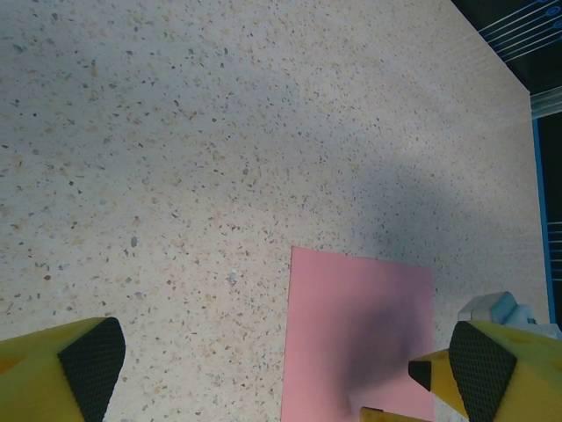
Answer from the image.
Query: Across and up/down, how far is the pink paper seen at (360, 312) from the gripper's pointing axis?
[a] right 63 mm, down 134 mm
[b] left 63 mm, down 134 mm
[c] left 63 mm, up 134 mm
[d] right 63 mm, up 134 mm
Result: a
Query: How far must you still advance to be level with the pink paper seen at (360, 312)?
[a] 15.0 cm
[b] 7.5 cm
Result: a
